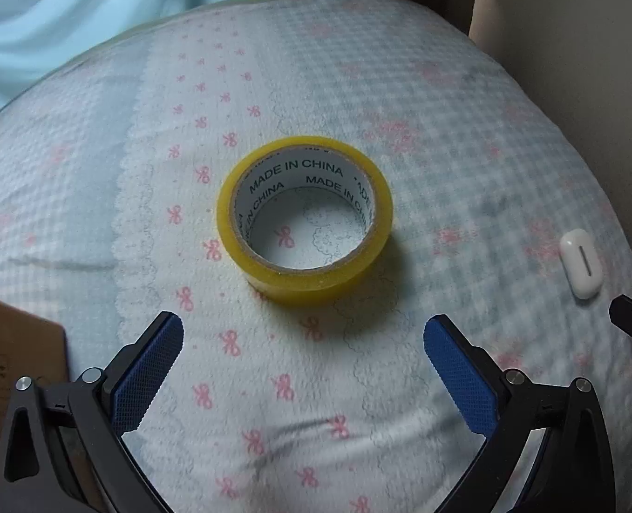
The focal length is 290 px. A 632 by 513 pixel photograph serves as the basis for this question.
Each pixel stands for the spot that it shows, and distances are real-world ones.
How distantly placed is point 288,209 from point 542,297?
0.20m

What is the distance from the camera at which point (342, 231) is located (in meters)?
0.18

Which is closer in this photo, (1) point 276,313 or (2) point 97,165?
(1) point 276,313

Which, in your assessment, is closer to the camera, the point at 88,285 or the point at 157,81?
the point at 88,285

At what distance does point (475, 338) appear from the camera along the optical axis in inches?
6.07

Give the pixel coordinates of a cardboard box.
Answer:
(2, 345)

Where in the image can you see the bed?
(445, 136)

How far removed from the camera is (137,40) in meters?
0.29

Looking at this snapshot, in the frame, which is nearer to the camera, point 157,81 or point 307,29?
point 157,81

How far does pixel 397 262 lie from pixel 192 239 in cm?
13.3

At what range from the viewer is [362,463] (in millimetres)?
130

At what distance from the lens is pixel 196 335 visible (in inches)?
6.15

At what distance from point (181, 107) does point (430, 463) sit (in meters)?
0.34

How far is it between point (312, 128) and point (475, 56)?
31.0cm

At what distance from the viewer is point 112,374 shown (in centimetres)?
6.6

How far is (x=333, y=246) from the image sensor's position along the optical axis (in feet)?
0.58

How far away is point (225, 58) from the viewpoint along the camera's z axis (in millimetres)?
256

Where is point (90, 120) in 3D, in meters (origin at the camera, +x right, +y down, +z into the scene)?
(-0.260, -0.151, 0.224)

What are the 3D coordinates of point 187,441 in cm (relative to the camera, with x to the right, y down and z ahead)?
(-7.4, 11.2, 13.2)
